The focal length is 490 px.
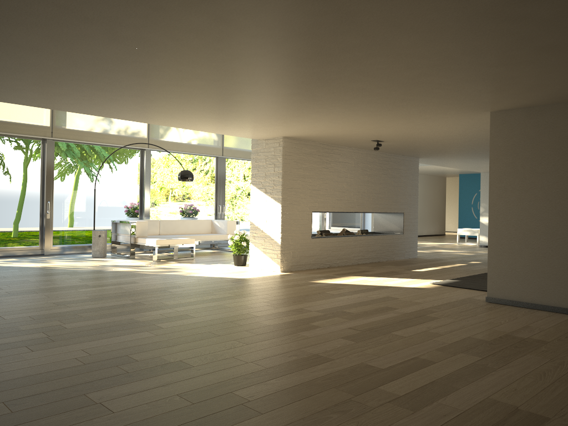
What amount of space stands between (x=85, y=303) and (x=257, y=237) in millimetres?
3203

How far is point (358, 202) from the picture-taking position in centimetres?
832

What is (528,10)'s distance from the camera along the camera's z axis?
2.50 meters

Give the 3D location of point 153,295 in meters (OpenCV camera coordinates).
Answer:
(-1.34, 0.92, 5.08)

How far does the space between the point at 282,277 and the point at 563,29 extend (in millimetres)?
4549

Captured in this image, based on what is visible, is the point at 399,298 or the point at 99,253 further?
the point at 99,253

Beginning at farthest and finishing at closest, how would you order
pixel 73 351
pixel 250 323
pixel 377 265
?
pixel 377 265 → pixel 250 323 → pixel 73 351

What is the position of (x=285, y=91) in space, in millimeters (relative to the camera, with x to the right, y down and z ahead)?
(12, -1014, 4340)

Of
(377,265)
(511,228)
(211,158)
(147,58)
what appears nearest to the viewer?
(147,58)

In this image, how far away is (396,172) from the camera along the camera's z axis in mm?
9103

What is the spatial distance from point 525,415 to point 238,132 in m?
5.24

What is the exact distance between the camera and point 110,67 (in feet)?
12.1

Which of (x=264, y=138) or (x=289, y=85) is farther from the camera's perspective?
(x=264, y=138)

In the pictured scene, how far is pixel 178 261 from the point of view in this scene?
823cm

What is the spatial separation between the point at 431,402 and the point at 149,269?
5.48 m

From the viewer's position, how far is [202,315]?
13.7ft

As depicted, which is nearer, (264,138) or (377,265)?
(264,138)

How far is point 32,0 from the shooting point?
249 cm

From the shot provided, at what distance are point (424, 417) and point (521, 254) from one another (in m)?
3.14

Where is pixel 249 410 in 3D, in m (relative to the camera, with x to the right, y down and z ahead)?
(-0.16, 0.93, 2.25)

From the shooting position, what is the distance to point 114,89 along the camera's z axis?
14.4ft

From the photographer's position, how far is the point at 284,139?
23.2 ft

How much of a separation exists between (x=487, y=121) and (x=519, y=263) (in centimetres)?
171
